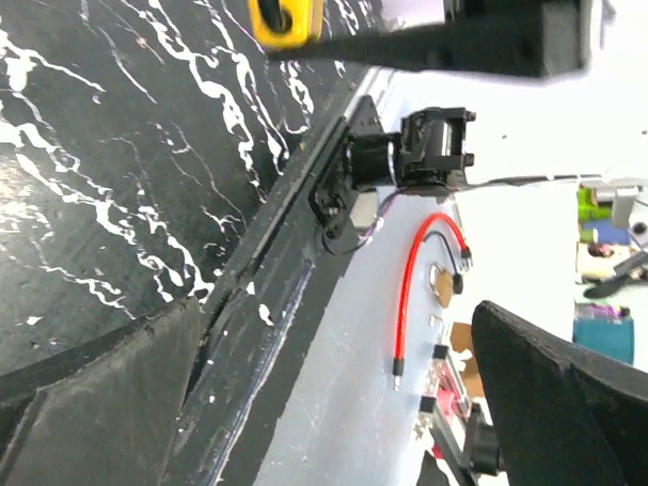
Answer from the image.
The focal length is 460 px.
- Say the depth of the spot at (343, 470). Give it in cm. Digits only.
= 55.8
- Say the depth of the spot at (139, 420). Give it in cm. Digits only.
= 10.6
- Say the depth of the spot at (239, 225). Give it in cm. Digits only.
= 39.6
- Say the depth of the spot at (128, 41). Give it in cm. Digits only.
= 30.2
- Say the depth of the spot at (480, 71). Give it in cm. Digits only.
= 15.5
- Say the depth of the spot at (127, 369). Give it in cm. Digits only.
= 10.0
